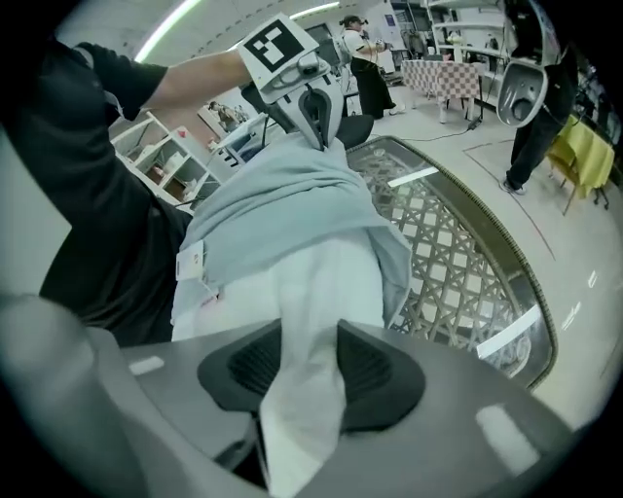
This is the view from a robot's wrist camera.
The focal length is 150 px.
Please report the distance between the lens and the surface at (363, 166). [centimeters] roughly 34.1 cm
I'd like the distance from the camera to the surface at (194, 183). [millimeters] roughly 1746 mm
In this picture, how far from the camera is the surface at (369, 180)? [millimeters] roughly 312 mm
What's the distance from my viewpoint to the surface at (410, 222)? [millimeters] roughly 225 mm
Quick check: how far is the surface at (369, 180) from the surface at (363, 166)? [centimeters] roughly 6.1 cm
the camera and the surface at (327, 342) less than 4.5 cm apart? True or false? false
